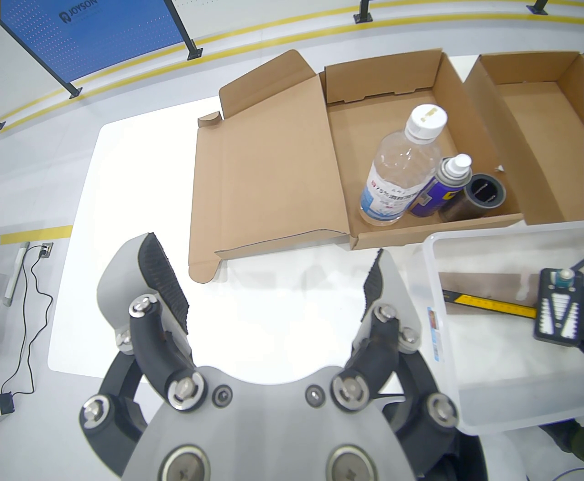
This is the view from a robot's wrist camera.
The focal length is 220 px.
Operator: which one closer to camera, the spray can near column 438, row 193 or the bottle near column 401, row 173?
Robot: bottle
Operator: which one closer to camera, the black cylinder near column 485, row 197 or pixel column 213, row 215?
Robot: black cylinder near column 485, row 197
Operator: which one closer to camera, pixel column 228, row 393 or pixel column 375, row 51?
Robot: pixel column 228, row 393
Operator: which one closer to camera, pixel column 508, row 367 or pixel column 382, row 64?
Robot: pixel column 508, row 367
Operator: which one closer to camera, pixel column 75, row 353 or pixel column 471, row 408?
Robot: pixel column 471, row 408
